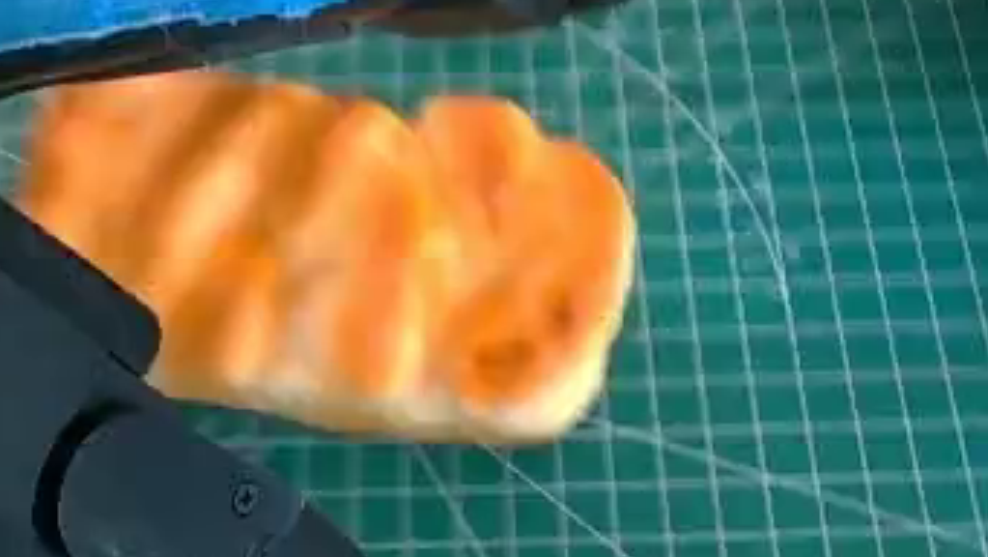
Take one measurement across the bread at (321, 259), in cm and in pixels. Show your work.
True size ≈ 5.5 cm
Endpoints: (306, 425), (337, 96)
Size in the image = √((337 − 306)² + (425 − 96)²) = 330 px
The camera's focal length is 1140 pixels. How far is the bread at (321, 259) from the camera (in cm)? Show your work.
Distance from the camera = focal length × true size / size in the image = 1140 × 5.5 / 330 = 19.0 cm
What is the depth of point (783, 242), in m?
0.232
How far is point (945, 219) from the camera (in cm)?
23.4
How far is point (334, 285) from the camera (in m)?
0.184
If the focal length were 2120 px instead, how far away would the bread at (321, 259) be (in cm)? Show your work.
Distance from the camera = focal length × true size / size in the image = 2120 × 5.5 / 330 = 35.3 cm
